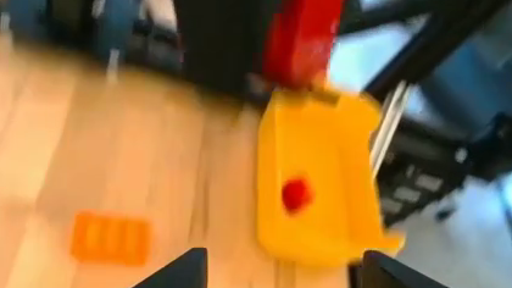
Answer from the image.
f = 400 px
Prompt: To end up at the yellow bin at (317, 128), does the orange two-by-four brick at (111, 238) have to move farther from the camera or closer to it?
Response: farther

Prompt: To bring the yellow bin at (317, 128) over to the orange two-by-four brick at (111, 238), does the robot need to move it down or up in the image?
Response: down

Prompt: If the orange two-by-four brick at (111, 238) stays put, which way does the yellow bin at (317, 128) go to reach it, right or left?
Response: left

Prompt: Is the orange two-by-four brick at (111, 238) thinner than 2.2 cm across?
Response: No

